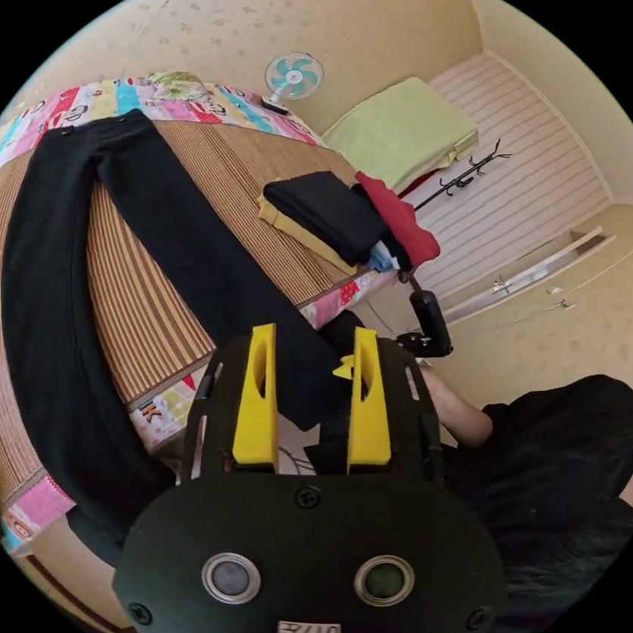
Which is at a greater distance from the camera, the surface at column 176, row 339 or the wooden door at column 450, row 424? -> No wooden door in view.
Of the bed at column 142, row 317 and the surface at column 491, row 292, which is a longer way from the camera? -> The surface at column 491, row 292.
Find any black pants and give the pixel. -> column 179, row 241
